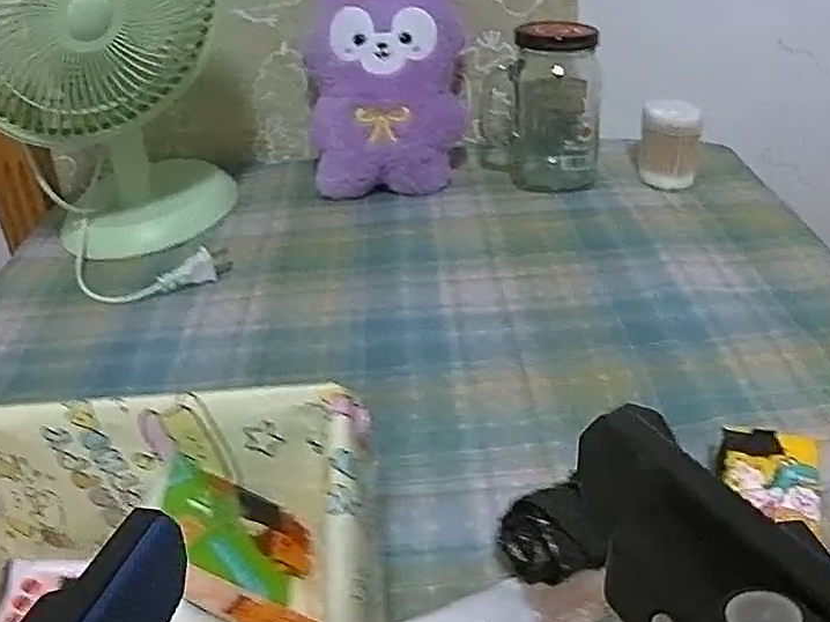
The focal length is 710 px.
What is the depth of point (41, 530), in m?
0.265
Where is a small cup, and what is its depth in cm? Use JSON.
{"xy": [668, 145], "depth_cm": 59.7}
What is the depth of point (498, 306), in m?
0.470
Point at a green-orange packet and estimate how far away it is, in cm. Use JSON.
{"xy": [236, 549], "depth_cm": 22.3}
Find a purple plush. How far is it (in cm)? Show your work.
Position in the image: (386, 87)
Edges: (307, 78), (459, 71)
Size in the image = sqrt((459 - 307)^2 + (78 - 71)^2) = 152 px
True size ≈ 13.3 cm
Depth = focal length * true size / size in the image = 710 * 13.3 / 152 = 62.1 cm
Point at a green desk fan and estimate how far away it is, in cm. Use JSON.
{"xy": [86, 52], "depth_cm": 41.4}
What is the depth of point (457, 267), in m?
0.514
